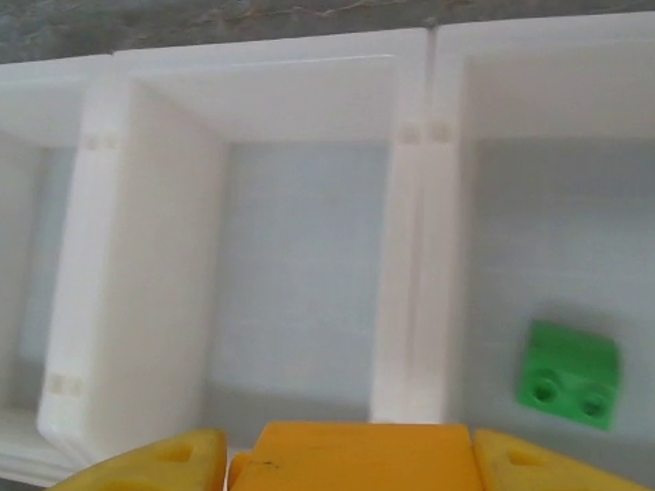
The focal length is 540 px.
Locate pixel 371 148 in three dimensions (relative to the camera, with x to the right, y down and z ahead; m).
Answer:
(0.020, -0.044, 0.246)

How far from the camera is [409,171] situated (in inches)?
6.30

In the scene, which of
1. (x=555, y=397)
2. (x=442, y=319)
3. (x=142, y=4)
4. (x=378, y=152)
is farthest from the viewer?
(x=142, y=4)

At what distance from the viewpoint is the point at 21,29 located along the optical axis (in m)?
0.341

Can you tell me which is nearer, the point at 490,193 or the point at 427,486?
the point at 427,486

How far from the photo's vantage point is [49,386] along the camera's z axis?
19.2 cm

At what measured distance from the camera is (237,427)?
9.76 inches

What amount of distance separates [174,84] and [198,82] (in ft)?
0.033

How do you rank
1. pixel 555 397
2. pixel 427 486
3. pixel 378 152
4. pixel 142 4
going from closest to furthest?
pixel 427 486 < pixel 555 397 < pixel 378 152 < pixel 142 4

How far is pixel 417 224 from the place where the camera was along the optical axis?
0.157 meters

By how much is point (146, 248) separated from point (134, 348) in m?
0.039

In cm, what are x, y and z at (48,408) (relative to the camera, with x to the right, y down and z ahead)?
(-9.8, 5.7, 19.1)

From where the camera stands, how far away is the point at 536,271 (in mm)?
214

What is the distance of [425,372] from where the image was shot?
0.148 m

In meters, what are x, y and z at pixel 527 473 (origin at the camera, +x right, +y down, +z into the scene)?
(0.028, 0.032, 0.072)

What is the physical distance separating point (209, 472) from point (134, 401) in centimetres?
14.7

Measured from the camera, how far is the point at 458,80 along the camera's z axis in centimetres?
15.9

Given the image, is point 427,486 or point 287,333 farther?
point 287,333

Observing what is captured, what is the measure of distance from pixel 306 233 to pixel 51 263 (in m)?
0.152

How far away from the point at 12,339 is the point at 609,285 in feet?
0.984

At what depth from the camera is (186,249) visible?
23.7 centimetres

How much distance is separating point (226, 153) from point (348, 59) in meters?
0.109

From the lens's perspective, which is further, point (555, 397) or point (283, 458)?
point (555, 397)
